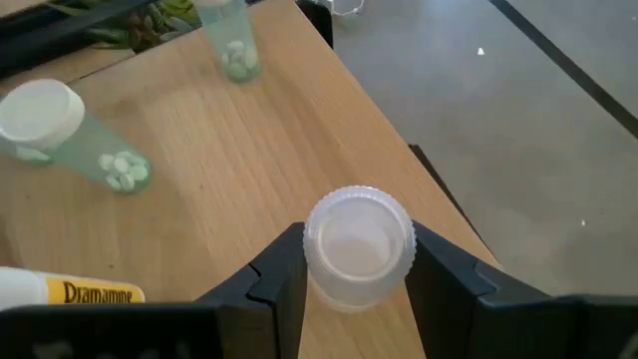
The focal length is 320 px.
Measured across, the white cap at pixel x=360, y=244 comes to 3 centimeters.
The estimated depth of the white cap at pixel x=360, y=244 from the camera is 8 centimeters.
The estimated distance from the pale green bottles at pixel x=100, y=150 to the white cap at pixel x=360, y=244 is 12 centimeters.
